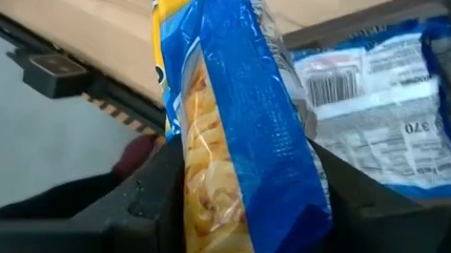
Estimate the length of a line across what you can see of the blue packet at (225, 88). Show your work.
Actual size: about 3.5 cm
Endpoints: (163, 97), (297, 78)
Apparent size = sqrt((297 - 163)^2 + (97 - 78)^2) = 135 px
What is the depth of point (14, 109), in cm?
151.6
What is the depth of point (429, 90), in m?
0.181
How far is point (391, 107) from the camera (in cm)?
18.8
